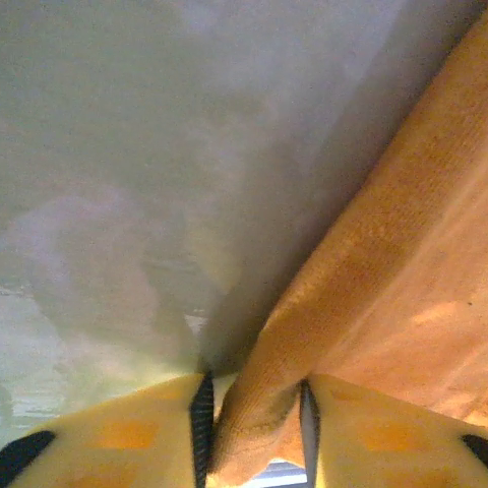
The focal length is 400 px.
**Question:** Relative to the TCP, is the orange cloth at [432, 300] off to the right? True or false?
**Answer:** True

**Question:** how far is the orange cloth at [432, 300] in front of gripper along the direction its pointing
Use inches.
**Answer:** 0.2 inches

